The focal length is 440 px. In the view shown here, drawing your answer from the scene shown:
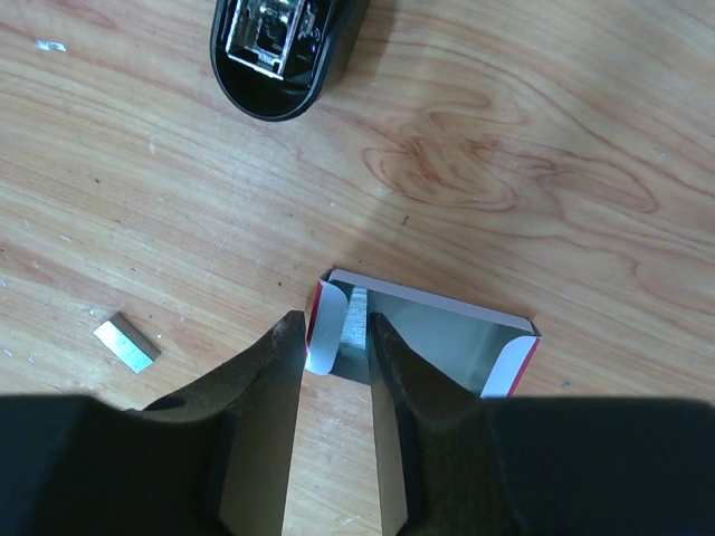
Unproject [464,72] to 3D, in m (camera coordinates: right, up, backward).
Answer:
(0.029, 0.050, -0.112)

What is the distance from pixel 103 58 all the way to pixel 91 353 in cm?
12.3

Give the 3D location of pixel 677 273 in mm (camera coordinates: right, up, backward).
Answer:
(95, -2, -127)

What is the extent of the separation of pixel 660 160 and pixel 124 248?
0.565 feet

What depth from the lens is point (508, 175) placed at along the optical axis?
12.3cm

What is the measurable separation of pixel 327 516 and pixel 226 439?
0.181m

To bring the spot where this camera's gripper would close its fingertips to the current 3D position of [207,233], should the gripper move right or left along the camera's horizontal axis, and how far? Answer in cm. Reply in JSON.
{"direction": "left", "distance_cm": 4.4}

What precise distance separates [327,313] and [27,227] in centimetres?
11.9

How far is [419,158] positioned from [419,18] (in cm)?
3.5

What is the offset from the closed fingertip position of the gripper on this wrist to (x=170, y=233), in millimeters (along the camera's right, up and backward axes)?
(-58, 30, -3)

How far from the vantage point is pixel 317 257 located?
0.478 ft

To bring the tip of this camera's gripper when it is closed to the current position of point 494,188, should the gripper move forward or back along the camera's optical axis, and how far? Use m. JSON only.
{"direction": "back", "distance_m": 0.024}

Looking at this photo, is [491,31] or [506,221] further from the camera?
[506,221]

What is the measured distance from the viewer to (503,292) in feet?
0.458

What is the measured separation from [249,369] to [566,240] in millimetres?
97

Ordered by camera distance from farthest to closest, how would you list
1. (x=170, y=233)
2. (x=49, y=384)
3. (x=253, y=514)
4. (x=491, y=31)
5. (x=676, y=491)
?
(x=49, y=384) > (x=170, y=233) > (x=491, y=31) > (x=253, y=514) > (x=676, y=491)

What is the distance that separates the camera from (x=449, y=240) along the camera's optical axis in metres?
0.135

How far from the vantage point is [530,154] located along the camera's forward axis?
0.390ft

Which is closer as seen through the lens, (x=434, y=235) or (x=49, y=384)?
(x=434, y=235)

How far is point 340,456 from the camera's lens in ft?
0.624

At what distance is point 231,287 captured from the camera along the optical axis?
158mm

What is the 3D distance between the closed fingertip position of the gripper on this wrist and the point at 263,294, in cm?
2.9

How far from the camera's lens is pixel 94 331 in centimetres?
17.2

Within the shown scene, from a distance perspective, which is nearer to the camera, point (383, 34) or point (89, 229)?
point (383, 34)

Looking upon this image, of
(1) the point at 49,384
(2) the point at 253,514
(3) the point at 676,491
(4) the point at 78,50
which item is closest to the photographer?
(3) the point at 676,491

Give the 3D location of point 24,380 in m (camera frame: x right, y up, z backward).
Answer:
(-0.157, -0.055, -0.204)

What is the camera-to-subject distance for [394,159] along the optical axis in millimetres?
126
